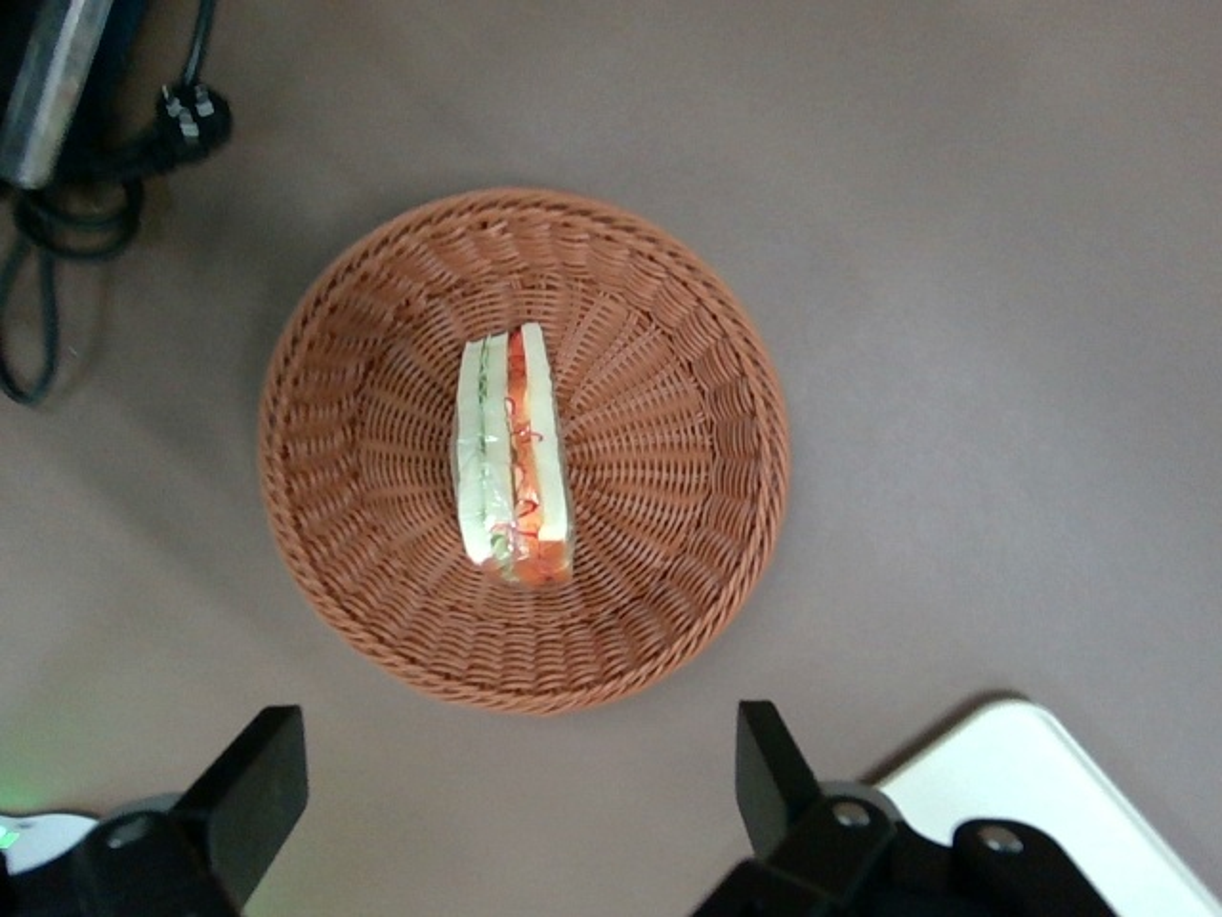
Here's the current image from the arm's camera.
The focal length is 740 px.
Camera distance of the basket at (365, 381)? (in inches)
Looks like 17.2 in.
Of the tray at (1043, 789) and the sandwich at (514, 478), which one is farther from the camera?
Farther: the tray
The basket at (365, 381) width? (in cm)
28.8 cm, roughly.
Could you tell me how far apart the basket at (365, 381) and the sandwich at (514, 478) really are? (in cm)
Close to 14.3 cm.
